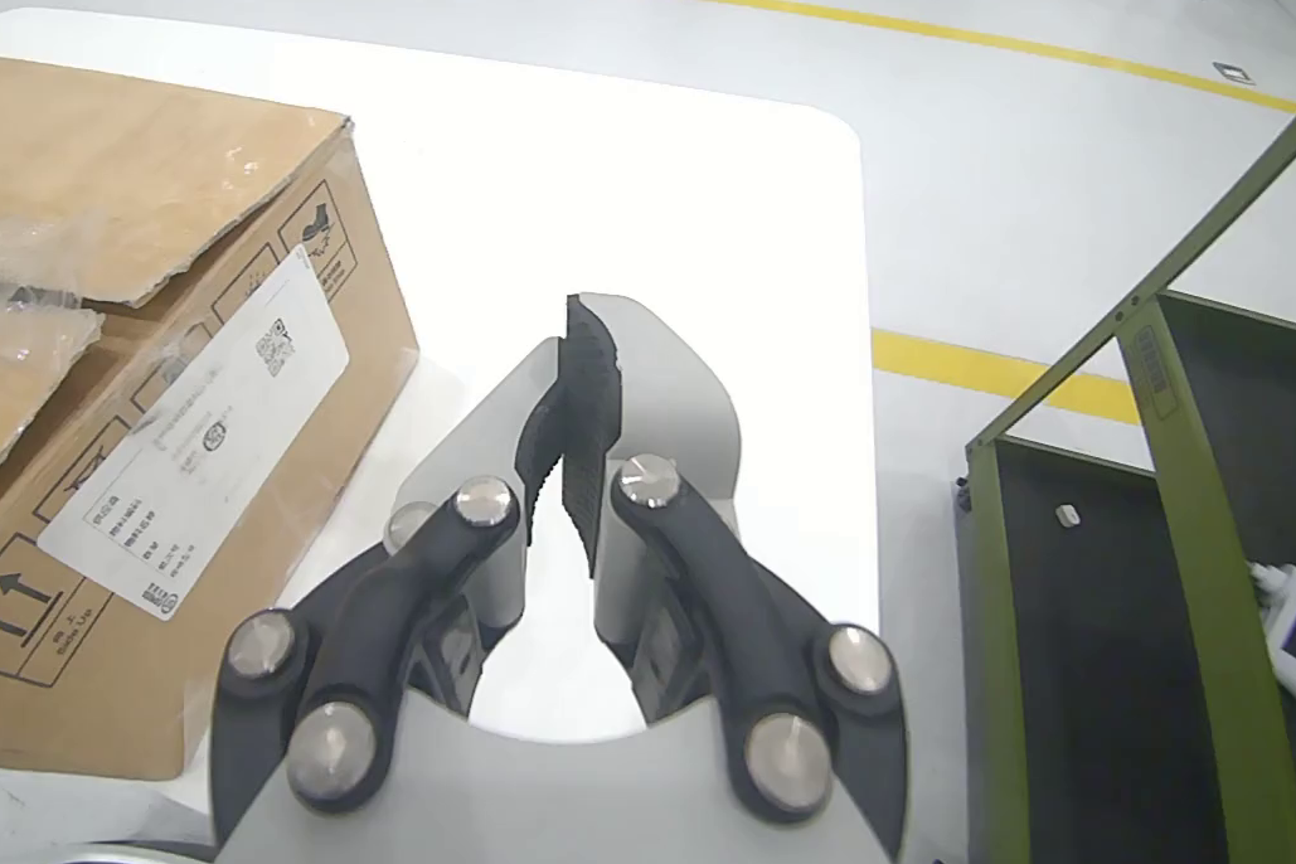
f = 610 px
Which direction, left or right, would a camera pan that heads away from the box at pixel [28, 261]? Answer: right
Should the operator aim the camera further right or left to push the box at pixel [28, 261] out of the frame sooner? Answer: right
